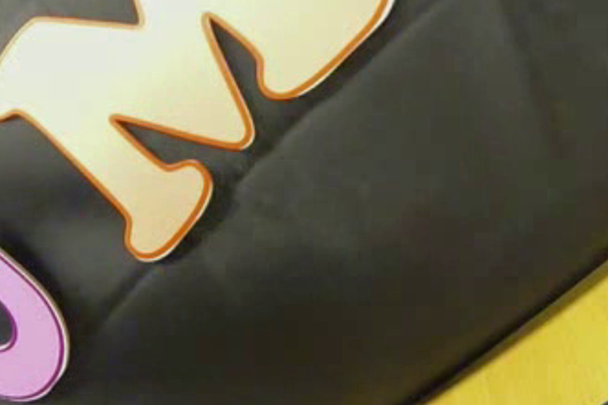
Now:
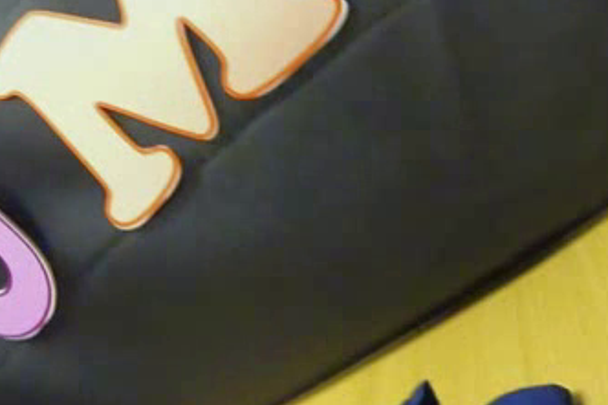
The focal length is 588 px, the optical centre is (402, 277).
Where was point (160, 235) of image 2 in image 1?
[189, 265]
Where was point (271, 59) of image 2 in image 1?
[314, 52]
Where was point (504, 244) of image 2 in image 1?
[582, 247]
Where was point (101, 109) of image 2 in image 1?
[117, 122]
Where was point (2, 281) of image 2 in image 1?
[6, 333]
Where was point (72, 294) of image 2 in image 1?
[87, 342]
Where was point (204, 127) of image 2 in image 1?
[238, 135]
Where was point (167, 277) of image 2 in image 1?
[198, 314]
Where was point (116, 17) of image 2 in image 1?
[132, 17]
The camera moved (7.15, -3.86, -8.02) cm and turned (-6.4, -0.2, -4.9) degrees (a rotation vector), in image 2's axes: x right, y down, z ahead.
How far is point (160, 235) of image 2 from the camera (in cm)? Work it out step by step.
Match in image 1: (189, 265)
Lens distortion: too large to triangulate
Estimated depth ≈ 62.1 cm
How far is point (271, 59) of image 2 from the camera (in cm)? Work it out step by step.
Match in image 1: (314, 52)
Lens distortion: too large to triangulate
Estimated depth ≈ 52.3 cm
